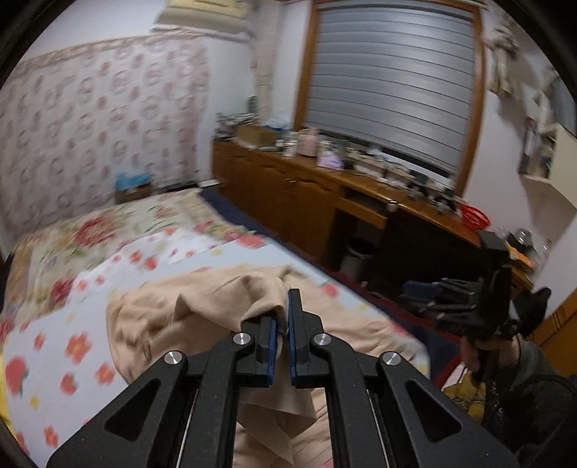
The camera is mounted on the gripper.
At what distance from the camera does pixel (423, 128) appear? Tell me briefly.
Somewhere near 1.12 metres.
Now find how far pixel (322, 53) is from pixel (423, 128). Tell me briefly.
They're about 1.04 metres apart.
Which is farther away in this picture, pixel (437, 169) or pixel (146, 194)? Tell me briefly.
Pixel (146, 194) is further.
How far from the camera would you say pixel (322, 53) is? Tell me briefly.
That's 1.34 metres.
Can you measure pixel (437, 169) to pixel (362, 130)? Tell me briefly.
Looks like 0.62 metres.
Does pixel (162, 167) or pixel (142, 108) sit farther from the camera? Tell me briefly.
Pixel (162, 167) lies farther out.
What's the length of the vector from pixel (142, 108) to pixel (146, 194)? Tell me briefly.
Roughly 0.75 metres in a straight line.
